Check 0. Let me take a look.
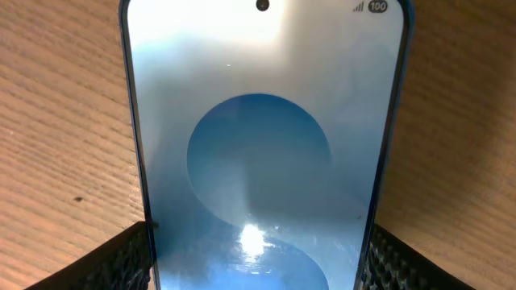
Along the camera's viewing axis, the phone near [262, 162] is 80 mm out.
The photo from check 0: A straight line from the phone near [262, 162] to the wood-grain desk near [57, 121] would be 71 mm long.
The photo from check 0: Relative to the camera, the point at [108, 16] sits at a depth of 76 mm.
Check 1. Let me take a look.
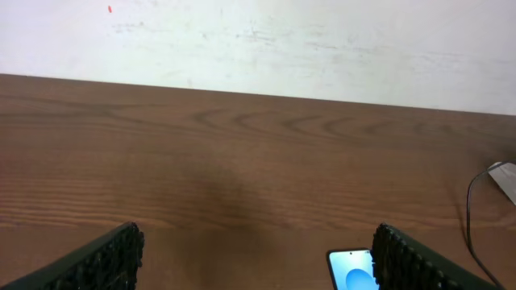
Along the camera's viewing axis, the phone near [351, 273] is 376 mm out.
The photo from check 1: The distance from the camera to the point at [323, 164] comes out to 525 mm.
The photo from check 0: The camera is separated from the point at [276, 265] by 91 mm.
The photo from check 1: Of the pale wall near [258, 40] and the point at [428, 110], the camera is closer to the pale wall near [258, 40].
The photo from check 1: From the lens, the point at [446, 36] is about 571 mm away.
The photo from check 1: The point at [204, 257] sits 370 mm from the camera.
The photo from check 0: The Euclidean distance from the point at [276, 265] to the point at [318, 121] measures 52 mm.
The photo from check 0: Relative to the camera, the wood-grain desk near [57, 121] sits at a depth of 87 mm.
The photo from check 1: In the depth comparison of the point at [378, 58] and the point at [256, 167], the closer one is the point at [256, 167].
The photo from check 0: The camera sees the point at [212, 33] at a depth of 69 mm.
